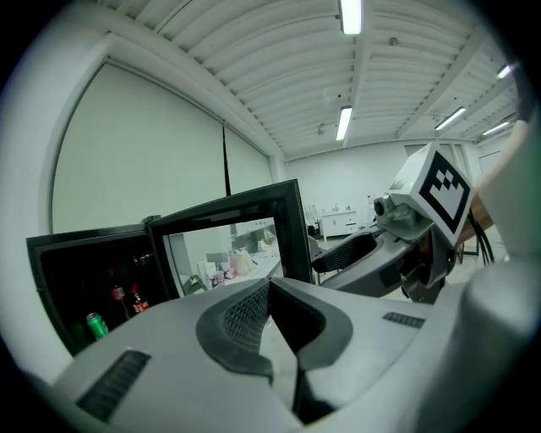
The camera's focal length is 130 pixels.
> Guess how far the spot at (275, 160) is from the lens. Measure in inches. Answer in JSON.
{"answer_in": 126.5}
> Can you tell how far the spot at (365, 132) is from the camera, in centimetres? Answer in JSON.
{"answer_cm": 264.4}
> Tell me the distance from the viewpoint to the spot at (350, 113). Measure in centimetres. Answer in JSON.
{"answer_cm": 160.2}
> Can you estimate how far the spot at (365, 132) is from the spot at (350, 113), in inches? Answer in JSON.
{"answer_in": 68.3}
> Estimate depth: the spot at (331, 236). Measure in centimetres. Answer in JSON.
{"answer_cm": 345.7}
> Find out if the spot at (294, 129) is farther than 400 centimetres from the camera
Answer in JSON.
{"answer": false}
